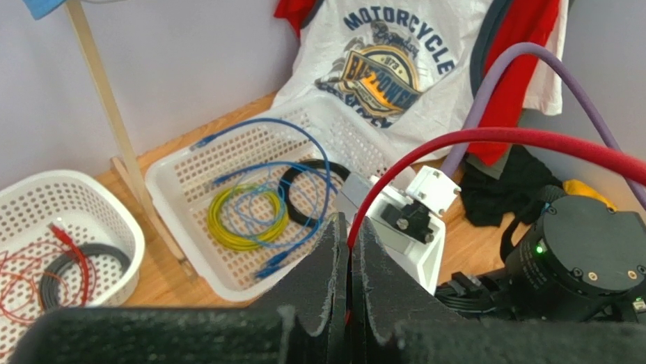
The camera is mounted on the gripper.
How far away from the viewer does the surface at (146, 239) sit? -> Approximately 28.5 inches.
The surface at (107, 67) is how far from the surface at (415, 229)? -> 23.5 inches or so.
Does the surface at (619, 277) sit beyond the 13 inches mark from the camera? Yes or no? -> No.
